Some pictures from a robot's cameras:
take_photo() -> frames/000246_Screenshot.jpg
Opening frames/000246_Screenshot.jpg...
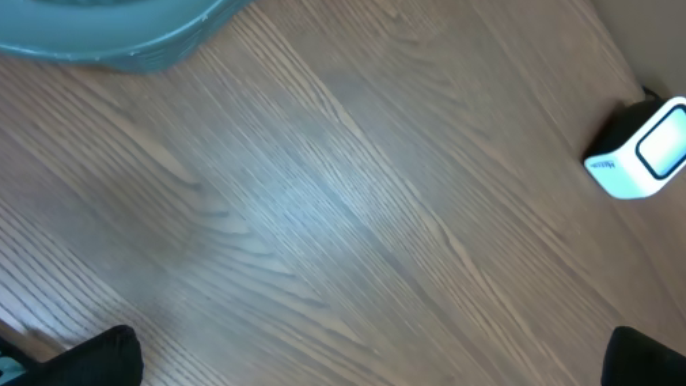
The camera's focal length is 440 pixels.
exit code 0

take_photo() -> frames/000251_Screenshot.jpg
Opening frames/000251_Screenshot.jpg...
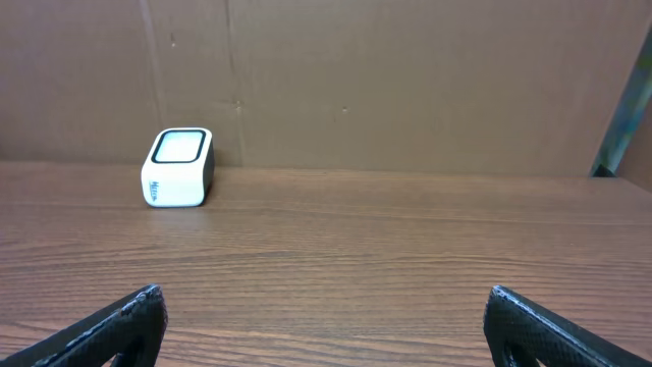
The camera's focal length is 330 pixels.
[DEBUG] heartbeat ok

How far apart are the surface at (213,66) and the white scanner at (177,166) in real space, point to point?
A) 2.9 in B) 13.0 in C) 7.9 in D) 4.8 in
C) 7.9 in
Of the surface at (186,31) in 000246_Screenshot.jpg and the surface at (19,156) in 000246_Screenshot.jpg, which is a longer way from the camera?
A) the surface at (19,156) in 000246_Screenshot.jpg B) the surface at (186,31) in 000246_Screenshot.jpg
A) the surface at (19,156) in 000246_Screenshot.jpg
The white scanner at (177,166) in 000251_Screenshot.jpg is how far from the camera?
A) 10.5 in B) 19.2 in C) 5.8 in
B) 19.2 in
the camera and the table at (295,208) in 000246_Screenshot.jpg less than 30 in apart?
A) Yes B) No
A) Yes
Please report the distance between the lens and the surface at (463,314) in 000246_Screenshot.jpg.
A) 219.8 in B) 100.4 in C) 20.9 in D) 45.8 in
C) 20.9 in
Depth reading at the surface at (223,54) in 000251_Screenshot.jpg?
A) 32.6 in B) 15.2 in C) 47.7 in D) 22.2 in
D) 22.2 in
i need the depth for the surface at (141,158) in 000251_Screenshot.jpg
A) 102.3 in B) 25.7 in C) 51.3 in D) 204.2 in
B) 25.7 in
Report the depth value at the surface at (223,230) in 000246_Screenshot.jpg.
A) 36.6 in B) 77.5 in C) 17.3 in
C) 17.3 in
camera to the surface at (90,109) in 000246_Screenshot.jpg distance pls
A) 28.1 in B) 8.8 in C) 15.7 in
C) 15.7 in
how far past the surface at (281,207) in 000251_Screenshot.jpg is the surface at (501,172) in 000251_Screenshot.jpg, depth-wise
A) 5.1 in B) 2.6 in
A) 5.1 in
